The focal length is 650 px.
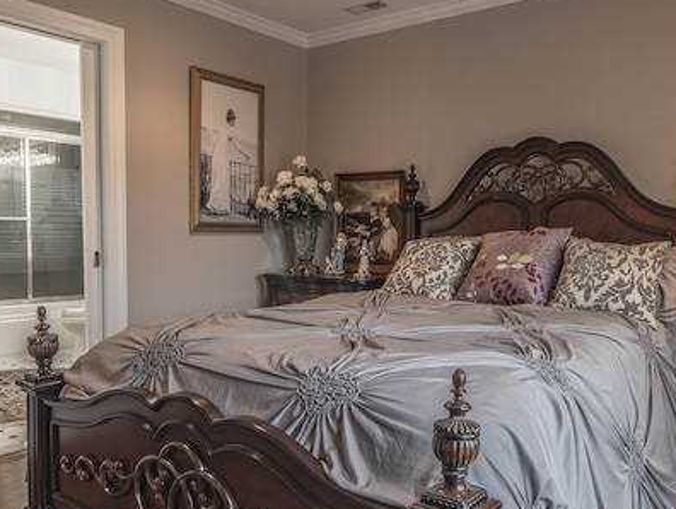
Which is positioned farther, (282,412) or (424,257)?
(424,257)

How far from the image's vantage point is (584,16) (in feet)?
11.4

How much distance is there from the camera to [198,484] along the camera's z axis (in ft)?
5.80

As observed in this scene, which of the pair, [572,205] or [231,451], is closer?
[231,451]

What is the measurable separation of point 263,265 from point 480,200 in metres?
1.64

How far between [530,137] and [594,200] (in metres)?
0.57

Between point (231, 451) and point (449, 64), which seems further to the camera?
point (449, 64)

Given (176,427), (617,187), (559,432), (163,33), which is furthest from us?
(163,33)

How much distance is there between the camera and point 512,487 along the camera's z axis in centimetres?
134

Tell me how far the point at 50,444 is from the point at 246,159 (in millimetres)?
2484

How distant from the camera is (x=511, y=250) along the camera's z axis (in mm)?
3106

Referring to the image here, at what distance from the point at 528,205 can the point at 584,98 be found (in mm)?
663

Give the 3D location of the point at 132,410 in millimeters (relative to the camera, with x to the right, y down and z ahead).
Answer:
(-607, 466, 1970)

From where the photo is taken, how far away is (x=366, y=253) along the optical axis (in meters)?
4.30

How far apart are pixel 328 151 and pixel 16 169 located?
3.15m

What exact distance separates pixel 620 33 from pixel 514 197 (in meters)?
1.02

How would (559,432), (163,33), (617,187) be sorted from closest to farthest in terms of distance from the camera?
1. (559,432)
2. (617,187)
3. (163,33)

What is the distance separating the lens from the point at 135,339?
7.24ft

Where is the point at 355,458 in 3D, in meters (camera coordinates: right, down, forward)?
(0.04, 0.46, 1.45)

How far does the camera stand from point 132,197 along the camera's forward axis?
380 centimetres

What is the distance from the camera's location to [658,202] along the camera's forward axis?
3.22m

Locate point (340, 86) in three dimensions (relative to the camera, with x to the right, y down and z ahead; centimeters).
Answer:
(3, -119, 461)

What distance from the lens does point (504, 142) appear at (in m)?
3.79
